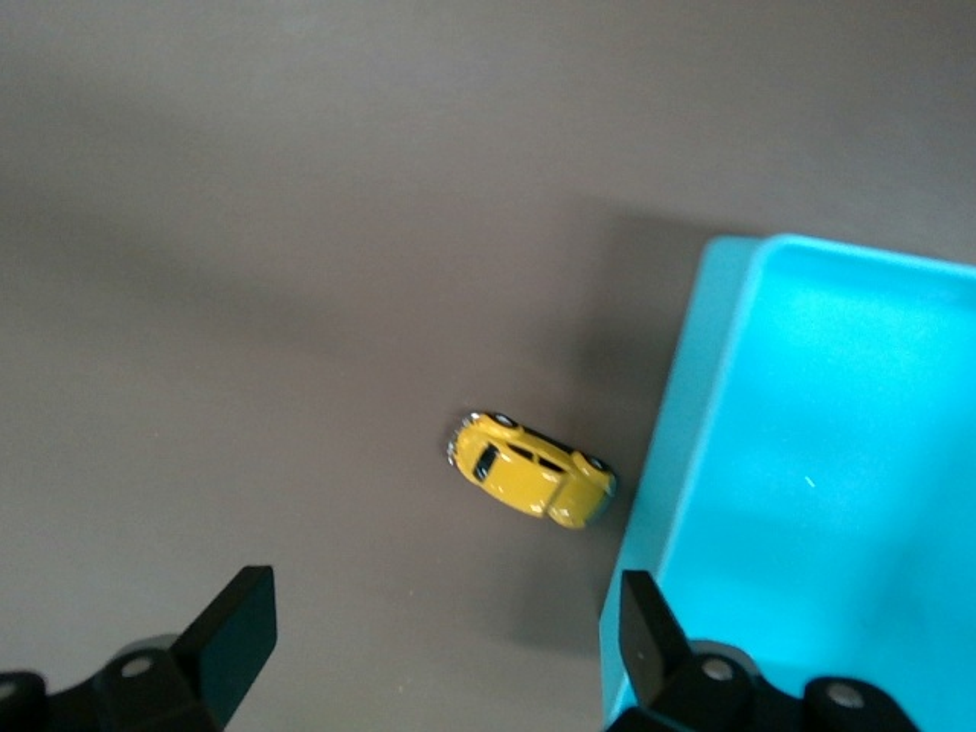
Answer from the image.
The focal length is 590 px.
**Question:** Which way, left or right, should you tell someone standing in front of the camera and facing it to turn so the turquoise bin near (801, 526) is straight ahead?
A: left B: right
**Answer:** A

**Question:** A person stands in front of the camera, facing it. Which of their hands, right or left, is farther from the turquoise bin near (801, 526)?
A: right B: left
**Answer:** A

